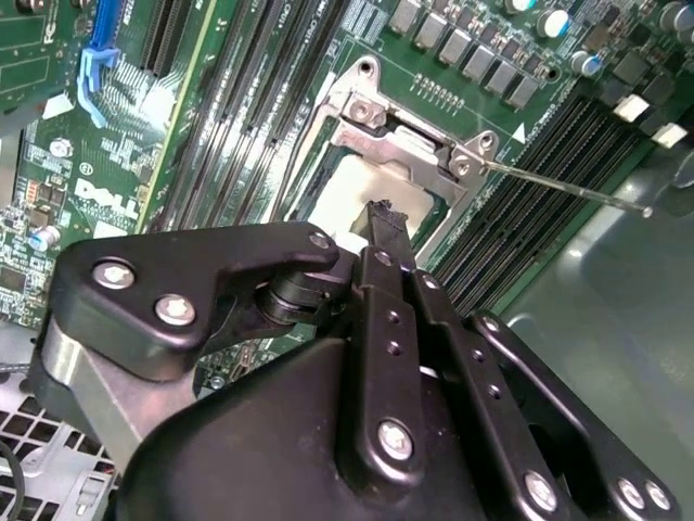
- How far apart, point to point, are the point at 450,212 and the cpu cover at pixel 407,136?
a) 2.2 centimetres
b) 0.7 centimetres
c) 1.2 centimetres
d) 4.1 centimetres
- d
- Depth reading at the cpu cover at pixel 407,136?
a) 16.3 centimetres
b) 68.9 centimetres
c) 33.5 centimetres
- a
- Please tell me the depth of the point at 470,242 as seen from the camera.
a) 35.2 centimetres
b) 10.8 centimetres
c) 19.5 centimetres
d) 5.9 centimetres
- c
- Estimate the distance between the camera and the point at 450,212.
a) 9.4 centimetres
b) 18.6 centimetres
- b
